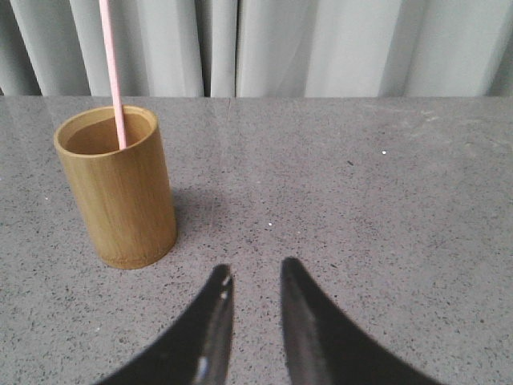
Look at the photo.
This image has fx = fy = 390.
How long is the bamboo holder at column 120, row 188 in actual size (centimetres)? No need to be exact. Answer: I make the bamboo holder at column 120, row 188 about 15 cm.
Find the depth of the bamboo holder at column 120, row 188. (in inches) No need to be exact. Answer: That's 12 in.
